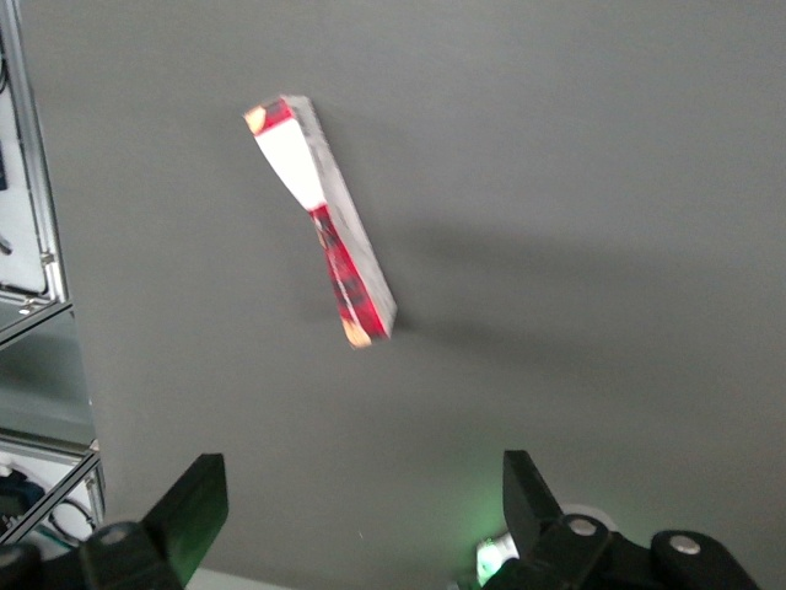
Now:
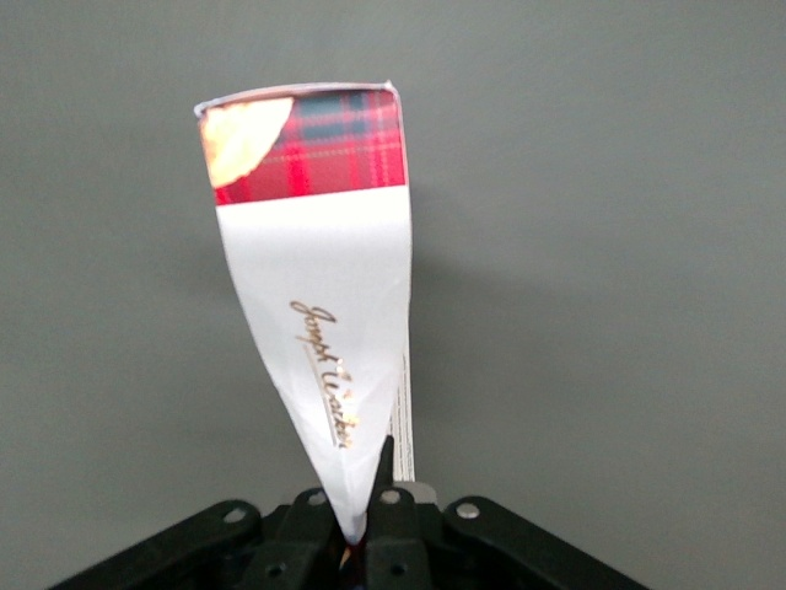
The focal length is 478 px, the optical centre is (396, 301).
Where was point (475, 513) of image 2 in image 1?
on the gripper
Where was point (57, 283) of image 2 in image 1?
[195, 168]
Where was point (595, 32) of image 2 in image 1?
out of view
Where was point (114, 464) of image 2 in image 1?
[233, 272]
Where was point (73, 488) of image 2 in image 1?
[214, 288]
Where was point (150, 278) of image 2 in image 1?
[241, 160]
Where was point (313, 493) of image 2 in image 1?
on the gripper
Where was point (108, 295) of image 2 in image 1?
[221, 172]
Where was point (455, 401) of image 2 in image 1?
[417, 221]
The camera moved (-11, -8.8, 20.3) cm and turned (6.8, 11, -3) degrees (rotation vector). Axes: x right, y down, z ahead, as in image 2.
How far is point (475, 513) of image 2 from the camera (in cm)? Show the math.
In image 1: it moves with the camera, so can't triangulate
Estimated depth ≈ 10.6 cm
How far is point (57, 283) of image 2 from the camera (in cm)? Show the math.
In image 1: (195, 168)
Lens distortion: small
With the camera's turn undone = (195, 168) rotated by (-6.8, -11, 3) degrees = (91, 203)
Parallax in y = 203 - 283 = -80 px
Pixels from centre = 203 - 301 = -98 px
Depth = (focal length · move down - pixels from centre · move ahead) / parallax = (478 · (-8.8) - (-98) · 20.3) / (-80) = (-4206.4 - (-1989.4)) / (-80) = -2217 / (-80) = 27.7 cm
